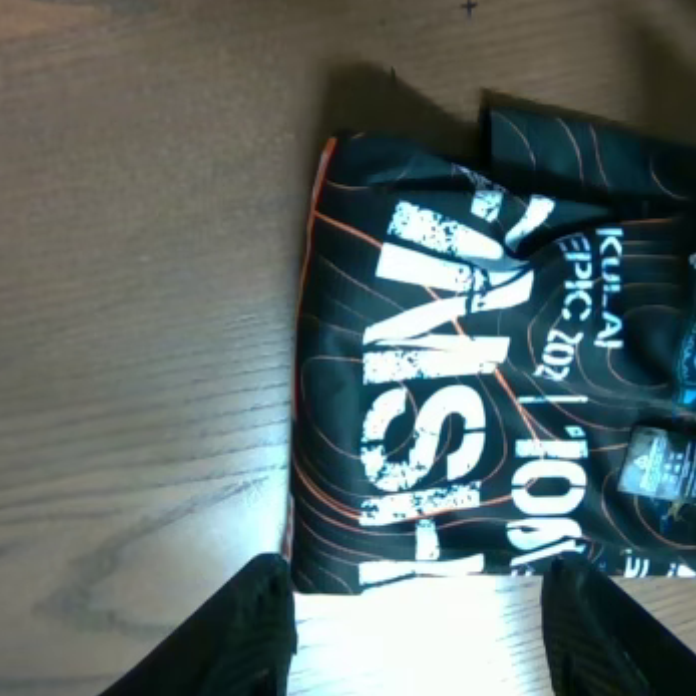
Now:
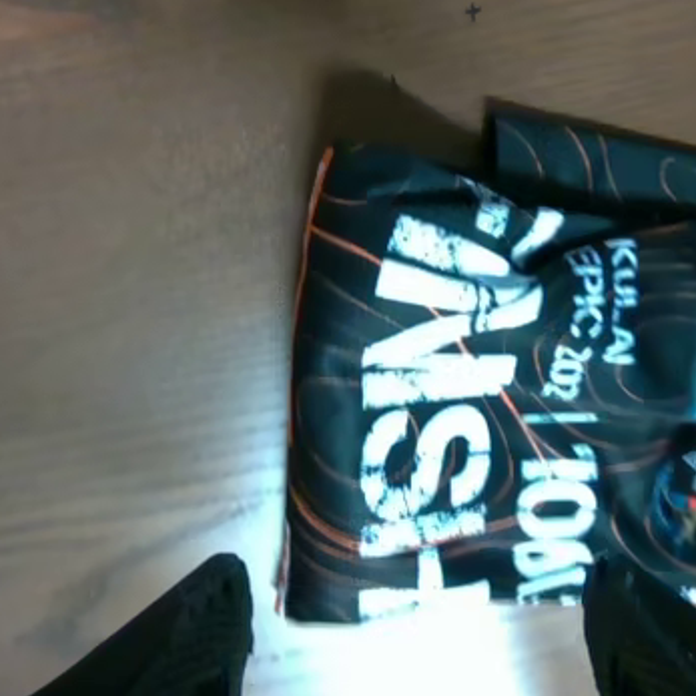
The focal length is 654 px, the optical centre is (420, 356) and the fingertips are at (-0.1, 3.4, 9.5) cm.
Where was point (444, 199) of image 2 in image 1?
[441, 186]
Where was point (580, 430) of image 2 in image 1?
[571, 410]
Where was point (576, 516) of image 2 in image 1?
[567, 493]
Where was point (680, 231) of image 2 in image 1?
[667, 220]
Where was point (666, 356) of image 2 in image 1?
[652, 342]
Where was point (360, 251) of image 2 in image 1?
[360, 235]
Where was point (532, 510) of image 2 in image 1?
[525, 486]
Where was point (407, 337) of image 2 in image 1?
[406, 317]
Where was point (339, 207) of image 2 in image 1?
[342, 193]
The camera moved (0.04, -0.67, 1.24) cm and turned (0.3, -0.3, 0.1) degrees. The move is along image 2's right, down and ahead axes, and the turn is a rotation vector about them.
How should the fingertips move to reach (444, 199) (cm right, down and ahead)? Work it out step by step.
Same point in image 1: (441, 186)
Lens distortion: small
Corrected for the turn = (441, 186) rotated by (-0.3, 0.3, -0.1) degrees = (444, 190)
Disparity in y = 190 − 199 = -9 px, too small to triangulate
Depth ≈ 23.0 cm
Right of the camera = (x − centre x) × depth ÷ focal length = (444 − 420) × 23.0 ÷ 654 = 0.8 cm
Down from the camera = (y − centre y) × depth ÷ focal length = (199 − 356) × 23.0 ÷ 654 = -5.5 cm
From the fingertips = (right, down, depth) − fingertips = (0.8, -5.5, 23.0) − (-0.1, 3.4, 9.5) = (0.9, -8.9, 13.5) cm
Between the fingers? no
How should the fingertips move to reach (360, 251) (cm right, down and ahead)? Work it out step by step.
Same point in image 1: (360, 235)
Lens distortion: small, but the shift is too small to rely on once the turn is undone
Depth ≈ 22.1 cm
Right of the camera = (x − centre x) × depth ÷ focal length = (360 − 420) × 22.1 ÷ 654 = -2.0 cm
Down from the camera = (y − centre y) × depth ÷ focal length = (251 − 356) × 22.1 ÷ 654 = -3.5 cm
From the fingertips = (right, down, depth) − fingertips = (-2.0, -3.5, 22.1) − (-0.1, 3.4, 9.5) = (-1.9, -6.9, 12.6) cm
Between the fingers? no
